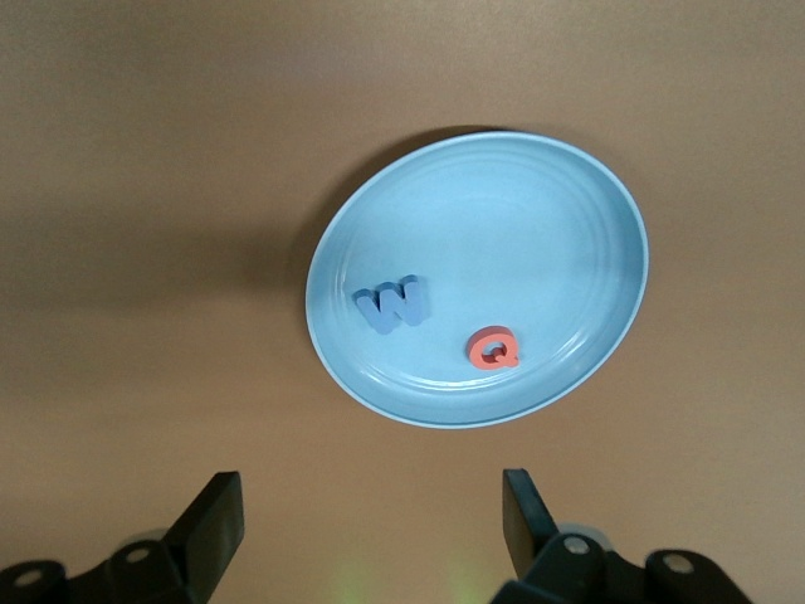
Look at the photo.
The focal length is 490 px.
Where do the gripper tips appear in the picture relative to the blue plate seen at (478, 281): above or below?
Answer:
In the picture, the gripper tips are below the blue plate seen at (478, 281).
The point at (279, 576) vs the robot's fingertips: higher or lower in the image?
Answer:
The point at (279, 576) is lower in the image.
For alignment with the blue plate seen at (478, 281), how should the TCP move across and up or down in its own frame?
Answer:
To line the gripper up with the blue plate seen at (478, 281) in its own frame, it should move 0.056 meters right and 0.058 meters up.
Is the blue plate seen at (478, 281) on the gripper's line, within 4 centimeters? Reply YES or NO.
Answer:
NO
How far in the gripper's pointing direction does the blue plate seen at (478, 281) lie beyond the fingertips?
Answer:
The blue plate seen at (478, 281) is 0.139 meters ahead.
